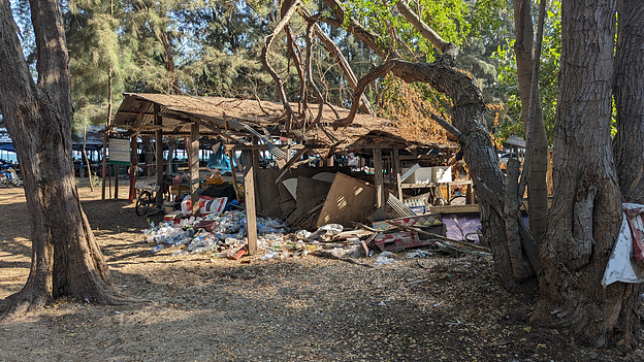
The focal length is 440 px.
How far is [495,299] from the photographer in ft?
15.0

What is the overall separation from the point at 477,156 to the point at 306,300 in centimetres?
279

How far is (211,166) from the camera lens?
17623 mm

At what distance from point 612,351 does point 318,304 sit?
3.06 meters

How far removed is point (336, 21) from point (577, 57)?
4739 millimetres

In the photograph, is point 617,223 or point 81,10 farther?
point 81,10

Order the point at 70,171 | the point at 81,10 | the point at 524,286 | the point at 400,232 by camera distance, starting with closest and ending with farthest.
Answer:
1. the point at 524,286
2. the point at 70,171
3. the point at 400,232
4. the point at 81,10

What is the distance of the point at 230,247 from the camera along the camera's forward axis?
8.79 metres

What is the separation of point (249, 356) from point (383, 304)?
1854 millimetres

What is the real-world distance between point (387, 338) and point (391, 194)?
6.54 metres

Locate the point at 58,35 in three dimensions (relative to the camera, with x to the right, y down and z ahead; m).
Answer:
(-3.21, -1.77, 5.35)

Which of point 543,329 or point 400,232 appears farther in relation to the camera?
point 400,232

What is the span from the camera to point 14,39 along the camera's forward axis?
4.87m

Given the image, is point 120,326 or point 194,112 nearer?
point 120,326

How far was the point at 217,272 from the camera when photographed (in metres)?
7.24

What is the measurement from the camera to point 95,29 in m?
16.5

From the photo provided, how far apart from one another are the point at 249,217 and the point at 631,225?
20.6 ft

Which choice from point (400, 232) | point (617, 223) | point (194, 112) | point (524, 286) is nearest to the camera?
point (617, 223)

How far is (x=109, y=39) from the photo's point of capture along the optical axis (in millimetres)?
16414

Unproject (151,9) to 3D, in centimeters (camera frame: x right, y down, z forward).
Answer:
(-704, -706, 1812)

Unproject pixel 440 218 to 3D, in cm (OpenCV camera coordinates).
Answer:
(244, 77, 904)

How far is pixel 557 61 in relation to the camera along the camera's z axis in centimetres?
737

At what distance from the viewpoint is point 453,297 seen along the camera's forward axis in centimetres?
495
